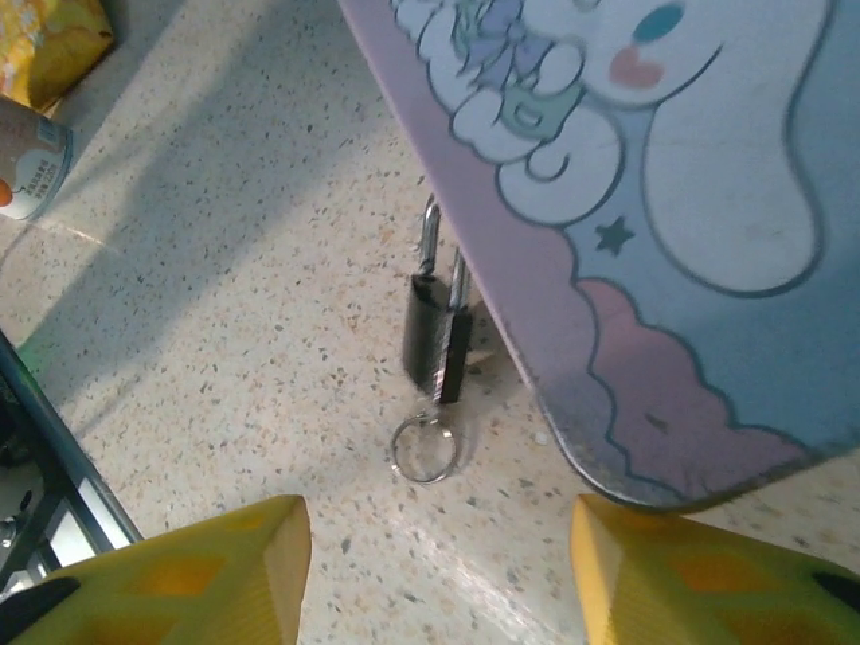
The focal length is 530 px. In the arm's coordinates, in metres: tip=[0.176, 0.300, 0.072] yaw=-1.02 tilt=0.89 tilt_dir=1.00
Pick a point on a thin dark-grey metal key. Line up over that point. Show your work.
Thin dark-grey metal key: pixel (453, 352)
Going straight down, the gripper lands at: (548, 514)
Error right in the picture ≈ -0.016 m
Error up in the picture ≈ 0.043 m
Picture right, in the arm's axes = (cos(yaw), sin(yaw)) = (cos(-1.02), sin(-1.02)) = (0.523, -0.852)
Picture up, in the arm's axes = (-sin(yaw), cos(yaw)) = (0.852, 0.523)
Move = error right · picture right + error up · picture up = -0.016 · (0.523, -0.852) + 0.043 · (0.852, 0.523) = (0.028, 0.036) m
New position = tip + move = (0.176, 0.300) + (0.028, 0.036) = (0.204, 0.336) m
Distance to move = √(0.028² + 0.036²) = 0.046 m
Already lined up (within 0.02 m)? 0.046 ≥ 0.02, so no
